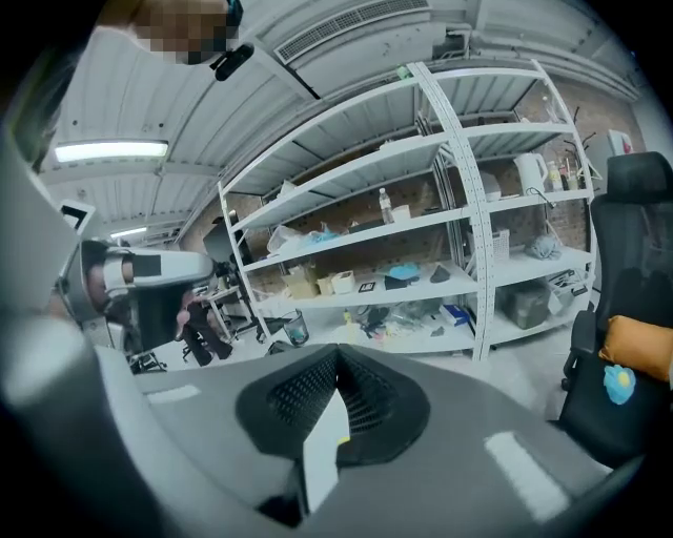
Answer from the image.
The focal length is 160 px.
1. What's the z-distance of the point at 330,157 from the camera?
Roughly 1.37 m from the viewpoint.
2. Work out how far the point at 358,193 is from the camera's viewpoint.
I'd say 1.41 m.
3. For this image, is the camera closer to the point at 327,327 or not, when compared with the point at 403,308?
no
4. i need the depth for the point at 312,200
Around 1.31 m.
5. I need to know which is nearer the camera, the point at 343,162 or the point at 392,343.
The point at 392,343 is nearer.
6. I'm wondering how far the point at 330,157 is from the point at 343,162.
0.13 m or so.
